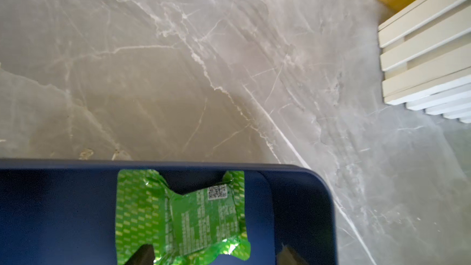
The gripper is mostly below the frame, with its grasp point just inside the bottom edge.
Give the horizontal offset in the image from the fingertips to the green packet. Tell me briefly.
12 millimetres to the left, approximately.
Give the horizontal offset in the image from the fingertips to the barcode. Tell me briefly.
3 millimetres to the right, approximately.
From the wrist camera's point of view, how high or low is the barcode relative to the gripper's aim? Answer in a sentence.
Shift 12 millimetres up to line up.
